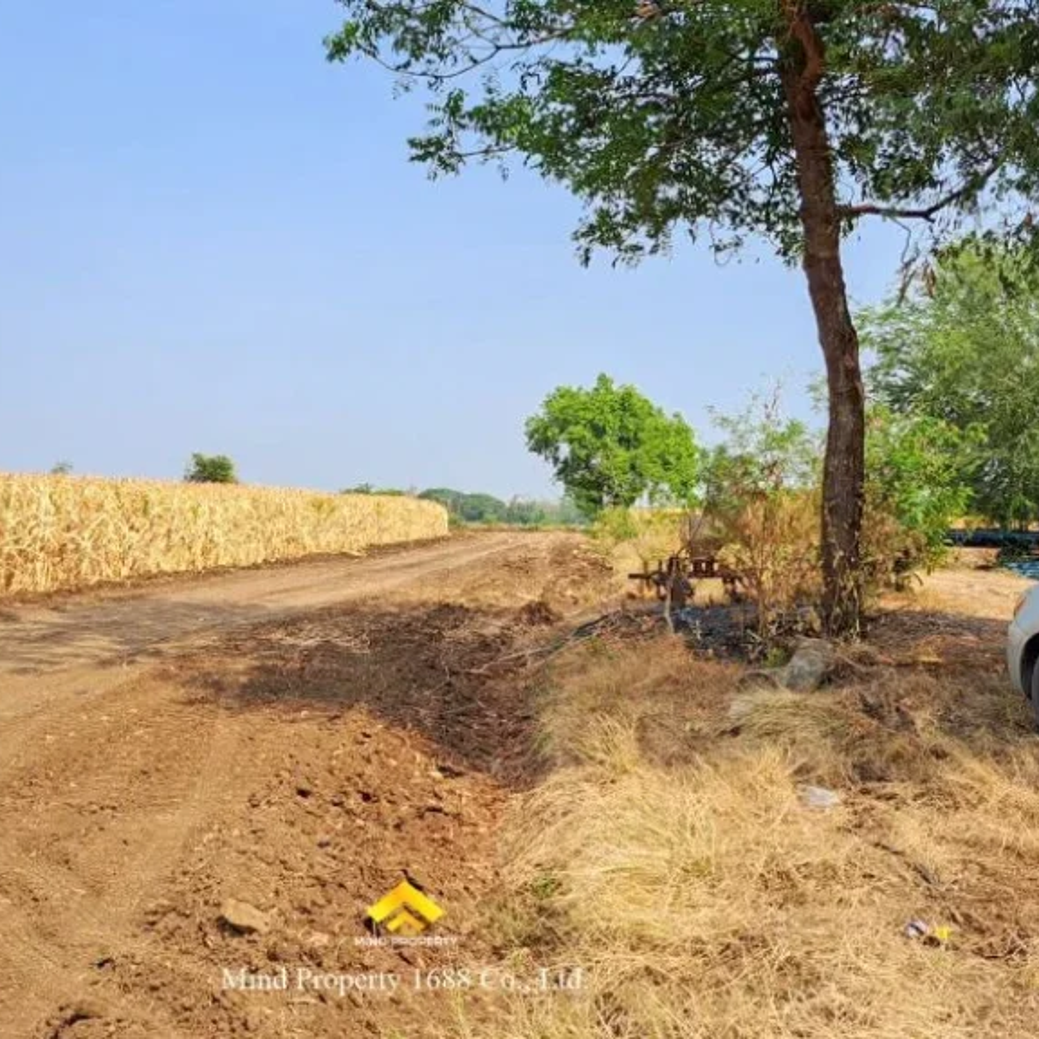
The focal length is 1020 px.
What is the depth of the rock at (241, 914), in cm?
450.8
